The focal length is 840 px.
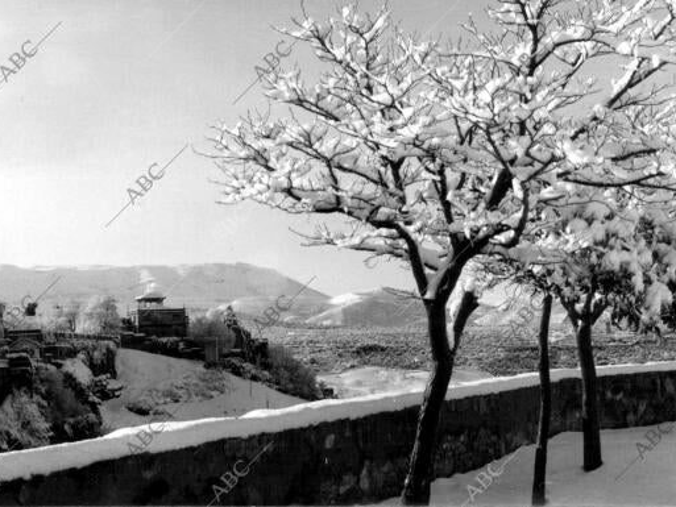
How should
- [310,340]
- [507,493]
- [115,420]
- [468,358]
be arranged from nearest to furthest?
[507,493] → [115,420] → [468,358] → [310,340]

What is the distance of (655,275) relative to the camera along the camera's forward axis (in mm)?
9951

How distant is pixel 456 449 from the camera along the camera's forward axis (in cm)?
1222

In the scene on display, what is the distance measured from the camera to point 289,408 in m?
9.38

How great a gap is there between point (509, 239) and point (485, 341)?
138 feet

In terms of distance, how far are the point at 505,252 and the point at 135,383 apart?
2988 cm

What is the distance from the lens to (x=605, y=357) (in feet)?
117

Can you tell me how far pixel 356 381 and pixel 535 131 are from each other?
1385 inches

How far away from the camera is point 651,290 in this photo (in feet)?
31.5

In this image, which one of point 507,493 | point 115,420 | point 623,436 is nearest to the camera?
point 507,493

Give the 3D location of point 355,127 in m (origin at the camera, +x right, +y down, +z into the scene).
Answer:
(0.17, -1.28, 8.49)

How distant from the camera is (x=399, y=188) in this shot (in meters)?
9.75

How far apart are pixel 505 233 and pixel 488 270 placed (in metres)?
2.79

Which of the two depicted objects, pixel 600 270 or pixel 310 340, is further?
pixel 310 340

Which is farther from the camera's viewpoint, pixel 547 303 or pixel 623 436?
pixel 623 436

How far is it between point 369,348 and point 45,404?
2284 cm

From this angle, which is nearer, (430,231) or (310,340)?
(430,231)

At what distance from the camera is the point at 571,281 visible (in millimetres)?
10784

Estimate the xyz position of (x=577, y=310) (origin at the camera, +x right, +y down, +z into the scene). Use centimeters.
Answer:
(381, 90, 1322)

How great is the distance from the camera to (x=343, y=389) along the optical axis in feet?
133

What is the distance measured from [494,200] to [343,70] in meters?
2.31

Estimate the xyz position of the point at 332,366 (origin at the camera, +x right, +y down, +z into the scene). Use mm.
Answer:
(-290, 6313, 46648)

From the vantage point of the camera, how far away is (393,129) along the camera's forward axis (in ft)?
28.1
